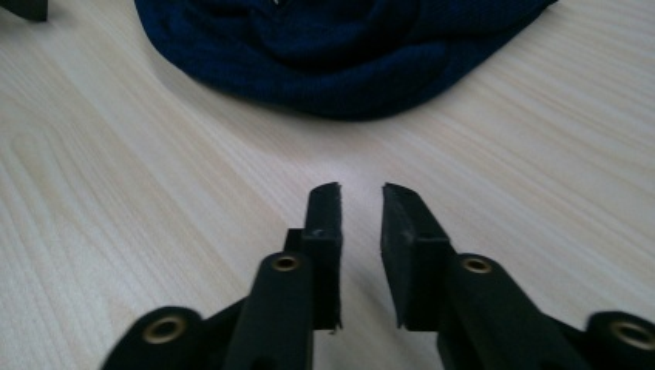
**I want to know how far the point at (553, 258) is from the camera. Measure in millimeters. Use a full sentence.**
The point at (553, 258) lies at roughly 131 millimeters from the camera.

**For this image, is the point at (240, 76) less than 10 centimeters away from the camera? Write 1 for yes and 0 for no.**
0

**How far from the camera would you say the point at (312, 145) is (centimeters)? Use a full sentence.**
In this image, the depth of the point at (312, 145) is roughly 15.9 centimeters.

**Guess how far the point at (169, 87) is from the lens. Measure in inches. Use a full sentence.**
Looking through the camera, the point at (169, 87) is about 7.0 inches away.

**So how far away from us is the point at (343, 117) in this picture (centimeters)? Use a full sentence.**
In camera coordinates, the point at (343, 117) has a depth of 16.6 centimeters.

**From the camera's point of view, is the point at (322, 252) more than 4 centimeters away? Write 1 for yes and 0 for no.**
1

